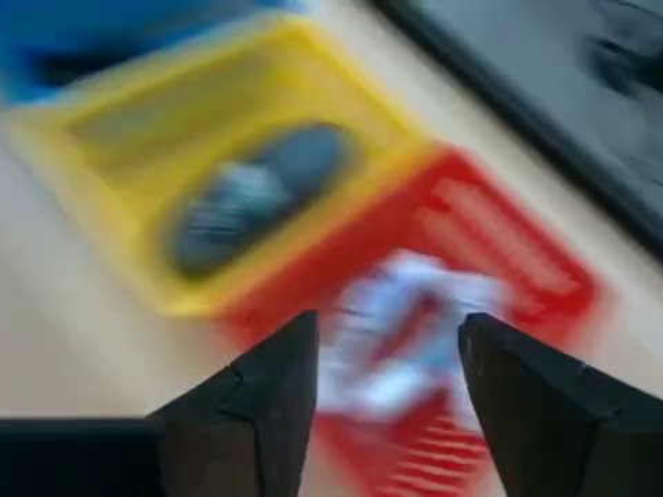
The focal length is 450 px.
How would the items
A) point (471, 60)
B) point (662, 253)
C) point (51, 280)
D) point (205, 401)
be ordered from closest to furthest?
point (205, 401) < point (51, 280) < point (662, 253) < point (471, 60)

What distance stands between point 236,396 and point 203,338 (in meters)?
0.163

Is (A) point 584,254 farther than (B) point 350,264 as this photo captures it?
Yes

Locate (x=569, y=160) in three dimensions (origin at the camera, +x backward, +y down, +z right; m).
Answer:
(-0.315, -0.063, 0.170)

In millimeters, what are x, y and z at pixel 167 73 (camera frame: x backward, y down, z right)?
(-216, -83, -77)

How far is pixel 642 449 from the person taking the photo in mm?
49

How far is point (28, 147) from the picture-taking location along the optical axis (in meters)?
0.246

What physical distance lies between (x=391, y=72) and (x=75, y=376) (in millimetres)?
280

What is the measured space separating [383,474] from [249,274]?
0.103 m

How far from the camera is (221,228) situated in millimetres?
209

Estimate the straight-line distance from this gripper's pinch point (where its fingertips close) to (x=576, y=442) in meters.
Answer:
0.052

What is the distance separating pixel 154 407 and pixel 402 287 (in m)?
0.129

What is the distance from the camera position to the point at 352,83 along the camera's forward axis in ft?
0.796

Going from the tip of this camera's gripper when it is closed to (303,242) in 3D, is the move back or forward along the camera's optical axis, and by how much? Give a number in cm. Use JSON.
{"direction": "forward", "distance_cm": 8.0}

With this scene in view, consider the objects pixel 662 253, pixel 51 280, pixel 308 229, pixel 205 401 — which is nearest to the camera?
pixel 205 401

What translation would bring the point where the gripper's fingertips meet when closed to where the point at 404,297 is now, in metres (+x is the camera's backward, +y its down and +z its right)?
(-0.120, 0.006, 0.023)

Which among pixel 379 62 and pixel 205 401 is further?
pixel 379 62

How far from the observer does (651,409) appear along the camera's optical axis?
59 mm

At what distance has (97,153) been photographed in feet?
0.717

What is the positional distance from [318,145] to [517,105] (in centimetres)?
18.0

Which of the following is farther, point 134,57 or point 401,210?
point 134,57

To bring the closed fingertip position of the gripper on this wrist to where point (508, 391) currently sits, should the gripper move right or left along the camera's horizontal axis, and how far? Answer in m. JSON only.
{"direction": "right", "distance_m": 0.018}

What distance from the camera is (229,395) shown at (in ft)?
0.214

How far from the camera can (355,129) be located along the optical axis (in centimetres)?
25.2

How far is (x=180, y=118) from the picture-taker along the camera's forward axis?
24.2cm

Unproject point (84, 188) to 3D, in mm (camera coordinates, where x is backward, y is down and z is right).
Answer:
(-205, -27, -111)

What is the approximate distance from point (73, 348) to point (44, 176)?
0.097 m
